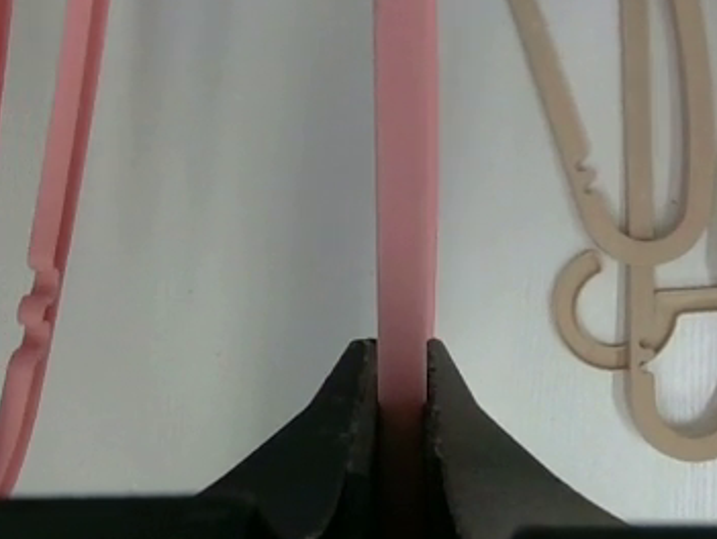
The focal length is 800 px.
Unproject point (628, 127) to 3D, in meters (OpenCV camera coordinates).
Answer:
(0.170, -0.089, 0.493)

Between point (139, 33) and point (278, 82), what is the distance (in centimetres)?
9.4

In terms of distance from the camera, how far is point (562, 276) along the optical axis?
0.501 meters

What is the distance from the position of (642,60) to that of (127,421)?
15.80 inches

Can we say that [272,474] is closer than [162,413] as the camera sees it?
Yes

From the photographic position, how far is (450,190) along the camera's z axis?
0.505 m

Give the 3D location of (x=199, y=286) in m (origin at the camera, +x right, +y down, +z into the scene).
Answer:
(-0.102, 0.011, 0.517)

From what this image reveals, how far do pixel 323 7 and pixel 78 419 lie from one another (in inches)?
12.15

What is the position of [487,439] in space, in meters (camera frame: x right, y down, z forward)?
(0.016, 0.021, 0.097)

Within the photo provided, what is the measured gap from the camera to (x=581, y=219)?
499 mm

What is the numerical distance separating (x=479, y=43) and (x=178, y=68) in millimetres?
192

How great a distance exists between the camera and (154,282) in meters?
0.518

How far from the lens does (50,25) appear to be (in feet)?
1.689

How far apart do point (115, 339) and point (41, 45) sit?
0.638 ft

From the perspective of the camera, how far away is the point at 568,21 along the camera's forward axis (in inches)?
19.50

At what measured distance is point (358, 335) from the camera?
20.15 inches

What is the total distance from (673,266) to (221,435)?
1.011ft

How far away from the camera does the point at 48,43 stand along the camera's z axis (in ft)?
1.691

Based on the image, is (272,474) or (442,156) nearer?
(272,474)

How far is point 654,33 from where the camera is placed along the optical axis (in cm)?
49.0

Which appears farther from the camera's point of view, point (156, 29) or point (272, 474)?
point (156, 29)
